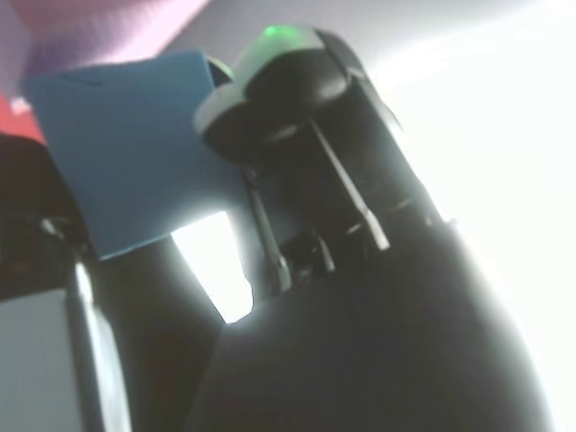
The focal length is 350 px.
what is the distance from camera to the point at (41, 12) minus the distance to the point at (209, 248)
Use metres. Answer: -0.424
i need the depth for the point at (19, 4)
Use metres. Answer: 0.098
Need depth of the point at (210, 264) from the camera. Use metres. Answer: 0.542
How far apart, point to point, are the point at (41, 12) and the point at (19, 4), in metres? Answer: 0.005
